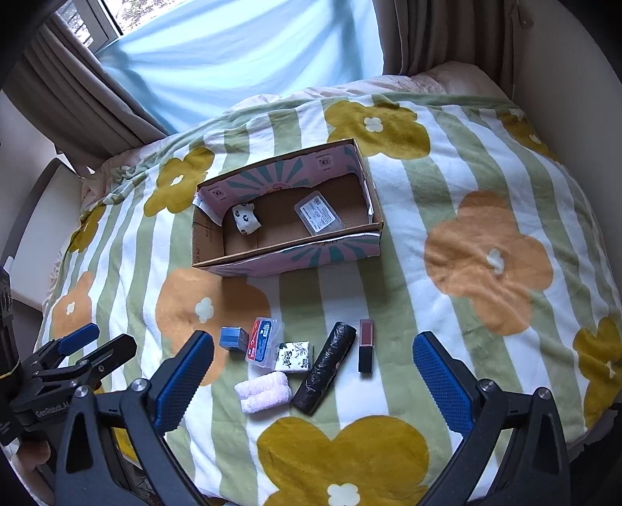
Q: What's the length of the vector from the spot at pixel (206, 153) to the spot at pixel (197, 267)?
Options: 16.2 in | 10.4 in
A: 16.2 in
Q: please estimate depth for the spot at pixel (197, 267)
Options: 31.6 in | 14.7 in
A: 14.7 in
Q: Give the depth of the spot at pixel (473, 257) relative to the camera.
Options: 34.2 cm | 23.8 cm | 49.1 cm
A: 34.2 cm
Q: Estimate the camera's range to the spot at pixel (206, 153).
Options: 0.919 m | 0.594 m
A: 0.594 m
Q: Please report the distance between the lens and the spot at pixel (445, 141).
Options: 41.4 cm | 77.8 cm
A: 41.4 cm
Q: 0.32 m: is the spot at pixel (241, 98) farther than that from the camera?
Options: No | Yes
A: Yes
